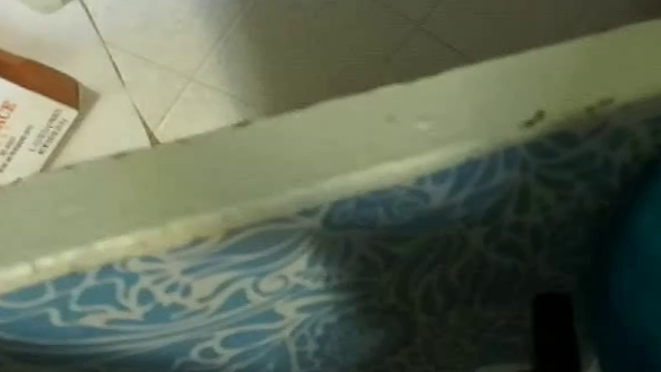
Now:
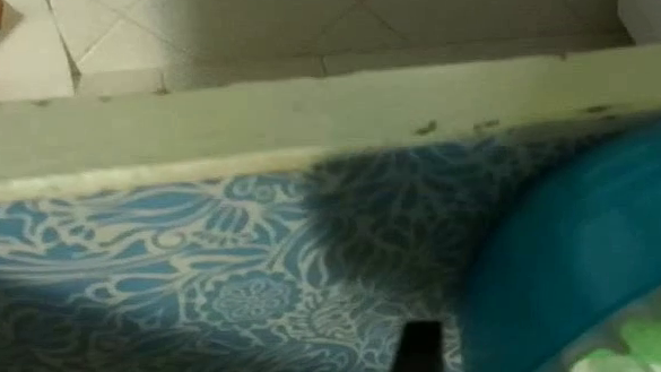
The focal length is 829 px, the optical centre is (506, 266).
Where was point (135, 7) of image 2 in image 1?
[201, 68]
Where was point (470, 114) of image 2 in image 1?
[580, 96]
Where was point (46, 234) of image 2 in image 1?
[141, 297]
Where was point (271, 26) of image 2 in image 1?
[335, 65]
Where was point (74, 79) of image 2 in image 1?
[153, 149]
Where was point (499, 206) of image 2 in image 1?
[622, 197]
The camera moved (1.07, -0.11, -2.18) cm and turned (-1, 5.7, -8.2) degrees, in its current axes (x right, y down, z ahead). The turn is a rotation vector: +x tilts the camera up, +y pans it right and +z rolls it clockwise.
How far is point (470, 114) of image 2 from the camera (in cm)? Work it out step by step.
Match in image 1: (580, 96)
Lens distortion: small
Without the rotation = (580, 96) rotated by (1, -5.7, 8.2) degrees = (522, 88)
Parallax in x = 522 − 470 = 52 px
Pixels from centre = 522 − 506 = 16 px
Depth = (focal length × move right − pixels from centre × move ahead) ÷ parallax = (829 × 1.07 − 16 × (-2.18)) ÷ 52 = (887.03 − (-34.88)) ÷ 52 = 921.91 ÷ 52 = 17.7 cm
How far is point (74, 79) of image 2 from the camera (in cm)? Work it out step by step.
Match in image 1: (153, 149)
Lens distortion: small
Without the rotation = (153, 149) rotated by (1, -5.7, 8.2) degrees = (73, 70)
Parallax in y = 70 − 79 = -9 px, too small to triangulate
Depth by eye ≈ 54.1 cm
